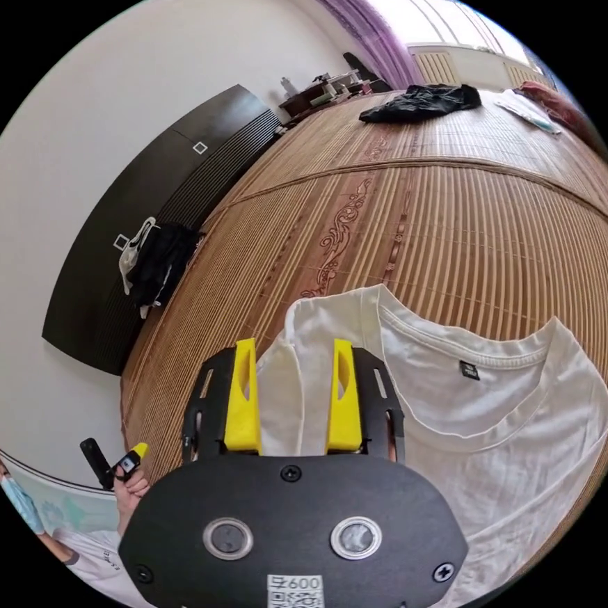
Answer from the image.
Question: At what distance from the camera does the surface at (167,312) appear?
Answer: The range from the camera to the surface at (167,312) is 64.5 centimeters.

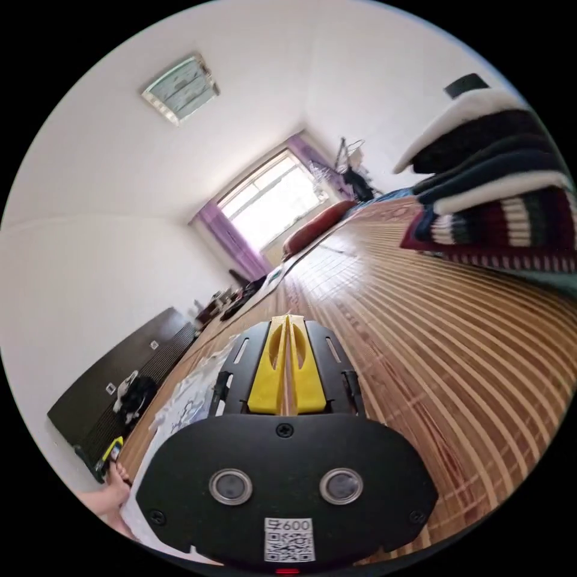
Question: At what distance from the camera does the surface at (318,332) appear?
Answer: The range from the camera to the surface at (318,332) is 9.7 centimeters.

